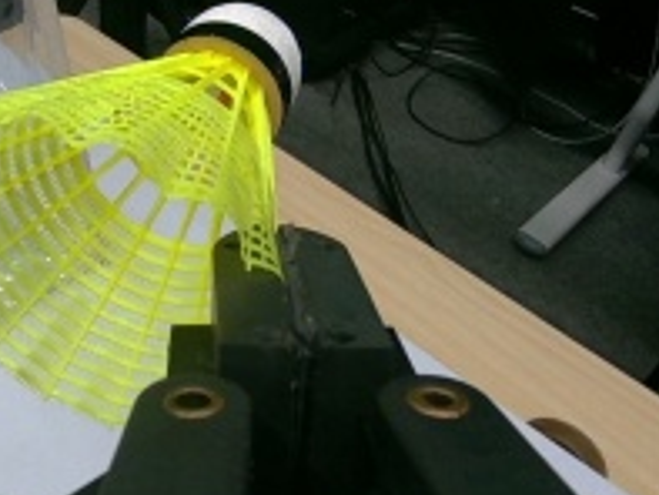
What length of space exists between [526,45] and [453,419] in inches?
71.09

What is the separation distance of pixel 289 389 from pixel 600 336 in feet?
4.576

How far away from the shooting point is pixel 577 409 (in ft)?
1.463

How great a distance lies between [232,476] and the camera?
6.2 cm

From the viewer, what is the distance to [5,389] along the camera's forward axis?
349mm

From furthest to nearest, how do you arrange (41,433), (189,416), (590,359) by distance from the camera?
(590,359)
(41,433)
(189,416)

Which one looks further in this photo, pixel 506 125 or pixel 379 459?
pixel 506 125

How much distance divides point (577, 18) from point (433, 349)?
5.883 feet

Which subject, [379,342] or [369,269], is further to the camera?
[369,269]

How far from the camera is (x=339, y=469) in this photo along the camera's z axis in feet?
0.271

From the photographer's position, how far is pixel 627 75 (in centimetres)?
193.8

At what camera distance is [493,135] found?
1.762 meters

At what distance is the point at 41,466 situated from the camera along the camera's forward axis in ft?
1.072

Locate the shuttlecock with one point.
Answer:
(81, 235)

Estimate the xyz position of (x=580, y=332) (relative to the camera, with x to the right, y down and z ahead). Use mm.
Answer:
(437, 152, 1378)

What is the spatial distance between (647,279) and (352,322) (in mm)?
1547

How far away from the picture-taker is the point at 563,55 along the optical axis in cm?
201.8

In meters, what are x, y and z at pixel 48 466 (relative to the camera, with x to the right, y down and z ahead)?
(-0.133, 0.104, 0.328)
